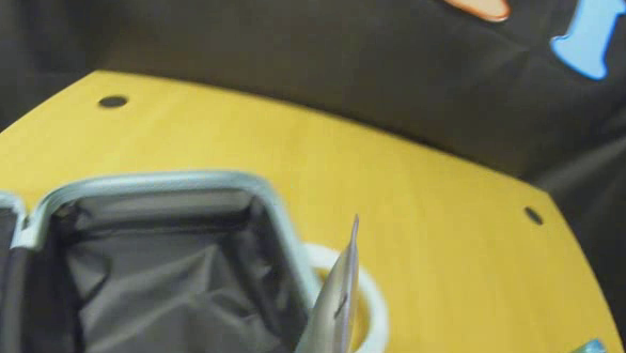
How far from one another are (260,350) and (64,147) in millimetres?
420

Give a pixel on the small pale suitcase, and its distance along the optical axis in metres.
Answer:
(137, 184), 0.284 metres

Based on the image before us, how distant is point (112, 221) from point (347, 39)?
481mm

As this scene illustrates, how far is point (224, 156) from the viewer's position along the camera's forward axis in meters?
0.475

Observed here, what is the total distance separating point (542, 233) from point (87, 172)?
78.0 cm

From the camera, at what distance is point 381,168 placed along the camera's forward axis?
56.1 cm

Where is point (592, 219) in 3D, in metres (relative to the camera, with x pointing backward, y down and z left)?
(-0.593, 0.073, -0.647)

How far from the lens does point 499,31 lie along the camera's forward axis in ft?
1.633

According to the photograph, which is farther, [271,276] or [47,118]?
[47,118]

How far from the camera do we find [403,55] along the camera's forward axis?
559 millimetres

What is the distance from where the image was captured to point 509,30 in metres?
0.492

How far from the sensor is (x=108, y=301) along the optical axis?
231 millimetres

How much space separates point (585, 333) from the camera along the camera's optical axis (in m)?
0.368

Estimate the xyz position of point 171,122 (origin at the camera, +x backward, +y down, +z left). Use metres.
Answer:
(-0.518, -0.107, 0.226)

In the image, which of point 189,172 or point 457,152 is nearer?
point 189,172

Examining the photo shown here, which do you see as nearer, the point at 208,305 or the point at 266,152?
the point at 208,305

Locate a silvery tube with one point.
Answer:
[324, 342]

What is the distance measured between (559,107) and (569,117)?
0.123 feet

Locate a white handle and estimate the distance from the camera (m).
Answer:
(374,316), 0.267 m

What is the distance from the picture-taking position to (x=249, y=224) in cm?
34.4
